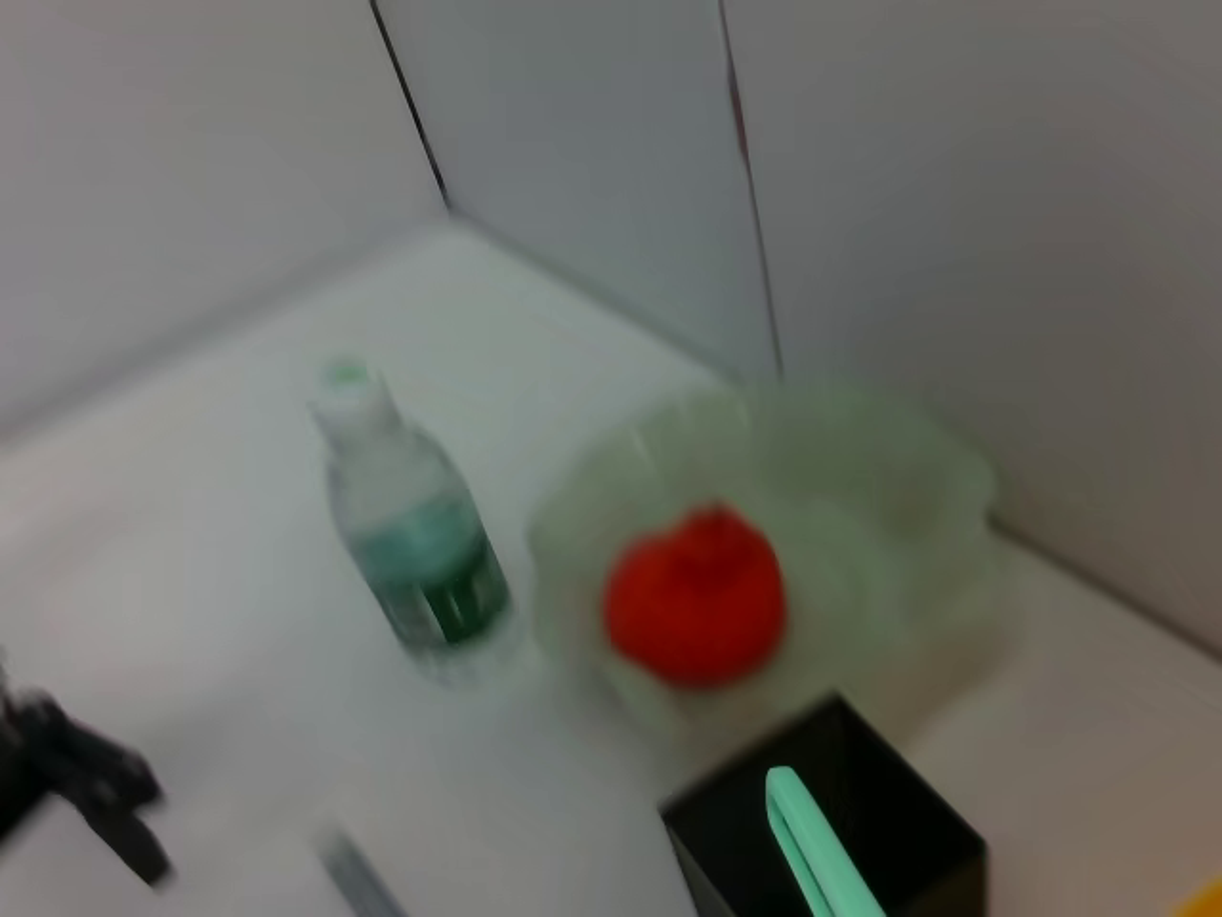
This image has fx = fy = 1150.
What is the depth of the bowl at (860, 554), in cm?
52.9
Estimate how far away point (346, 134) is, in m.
0.872
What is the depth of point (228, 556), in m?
0.681
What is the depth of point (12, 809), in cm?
43.4
